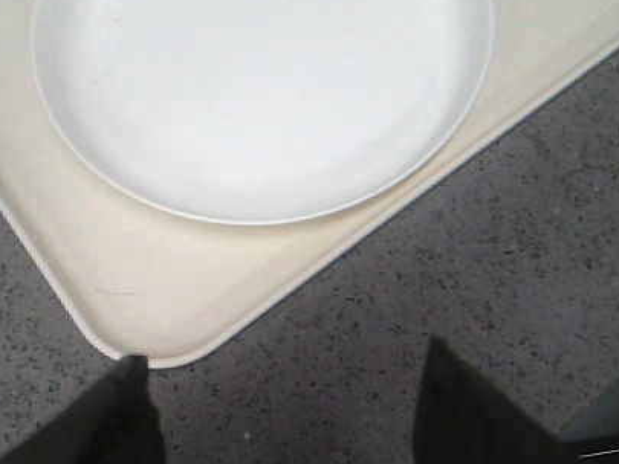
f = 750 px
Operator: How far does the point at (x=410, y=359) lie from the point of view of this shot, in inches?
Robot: 10.6 in
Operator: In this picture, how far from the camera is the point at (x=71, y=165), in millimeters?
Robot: 300 mm
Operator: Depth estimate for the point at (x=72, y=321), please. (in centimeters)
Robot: 27.7 cm
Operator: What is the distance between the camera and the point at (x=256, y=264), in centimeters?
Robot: 28.2 cm
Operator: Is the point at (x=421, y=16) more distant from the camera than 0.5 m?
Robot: no
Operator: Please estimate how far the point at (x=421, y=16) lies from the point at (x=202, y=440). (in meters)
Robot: 0.193 m
